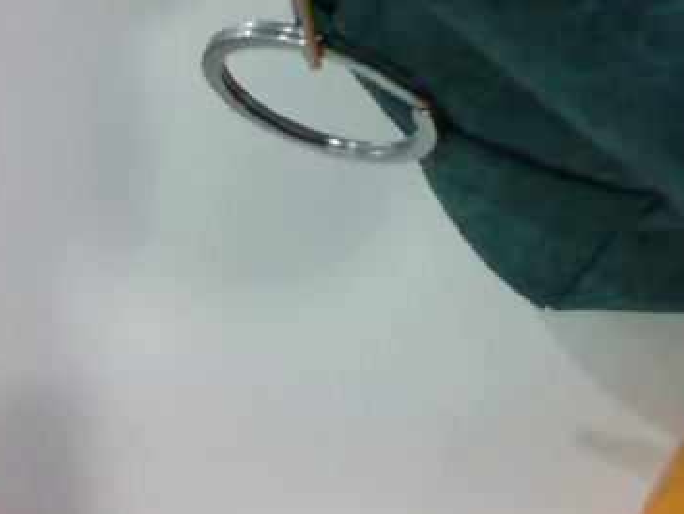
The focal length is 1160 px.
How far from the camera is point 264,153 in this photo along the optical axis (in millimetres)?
240

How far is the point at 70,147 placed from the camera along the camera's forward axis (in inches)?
9.88

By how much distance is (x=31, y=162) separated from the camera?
25.3 centimetres

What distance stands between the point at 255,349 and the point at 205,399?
0.014m

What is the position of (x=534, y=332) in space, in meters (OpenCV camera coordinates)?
(0.037, 0.015, 0.223)

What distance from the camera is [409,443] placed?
226 mm

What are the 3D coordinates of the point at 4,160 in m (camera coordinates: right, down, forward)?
(-0.071, -0.021, 0.254)

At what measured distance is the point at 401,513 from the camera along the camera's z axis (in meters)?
0.225

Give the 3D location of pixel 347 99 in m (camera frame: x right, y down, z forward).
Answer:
(0.001, -0.032, 0.236)

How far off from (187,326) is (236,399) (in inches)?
0.71

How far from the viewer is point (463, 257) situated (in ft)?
0.746

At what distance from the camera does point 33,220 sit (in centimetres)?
25.0

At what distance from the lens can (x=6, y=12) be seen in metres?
0.261

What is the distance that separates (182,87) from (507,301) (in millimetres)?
82

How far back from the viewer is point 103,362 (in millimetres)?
242

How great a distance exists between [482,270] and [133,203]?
2.92 inches

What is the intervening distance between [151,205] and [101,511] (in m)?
0.062

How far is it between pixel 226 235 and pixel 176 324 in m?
0.021
